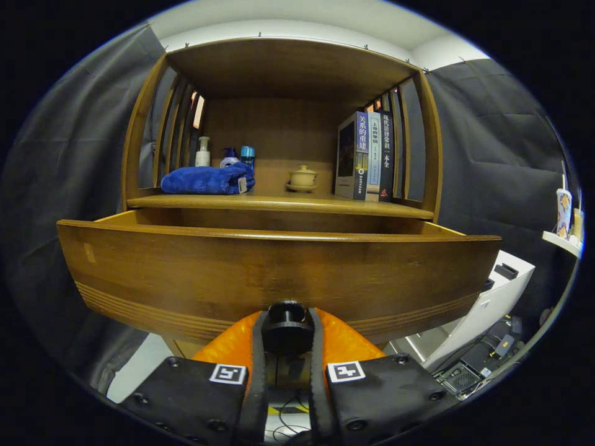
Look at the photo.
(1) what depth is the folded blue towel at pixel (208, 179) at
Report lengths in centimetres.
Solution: 38.7 cm or so.
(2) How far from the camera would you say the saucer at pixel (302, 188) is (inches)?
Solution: Estimated at 23.2 in.
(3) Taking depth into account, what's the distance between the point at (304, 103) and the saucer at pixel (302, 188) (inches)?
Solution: Best guess: 15.0 in.
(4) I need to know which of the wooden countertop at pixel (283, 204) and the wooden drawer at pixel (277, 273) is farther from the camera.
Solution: The wooden countertop, it's more distant.
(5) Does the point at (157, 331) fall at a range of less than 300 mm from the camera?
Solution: Yes
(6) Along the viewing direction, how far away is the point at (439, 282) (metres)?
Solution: Looks like 0.158 m.
